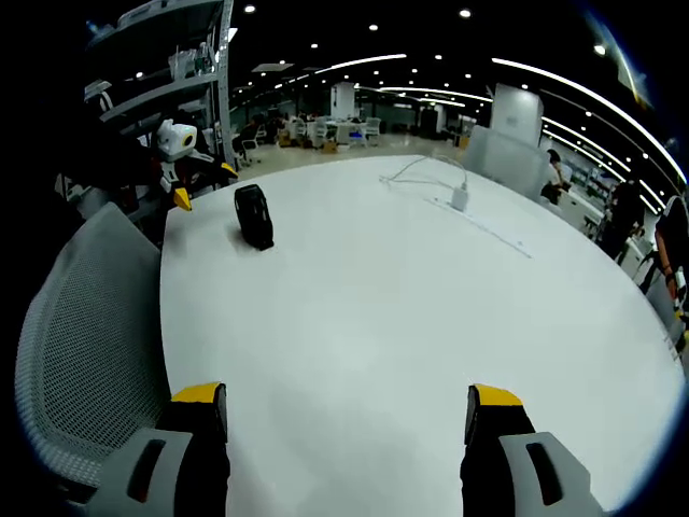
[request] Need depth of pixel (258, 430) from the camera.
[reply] approx. 13.8 cm
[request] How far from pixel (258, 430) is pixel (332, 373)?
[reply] approx. 8.1 cm
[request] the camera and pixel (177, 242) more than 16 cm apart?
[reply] yes
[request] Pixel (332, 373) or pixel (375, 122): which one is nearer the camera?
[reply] pixel (332, 373)
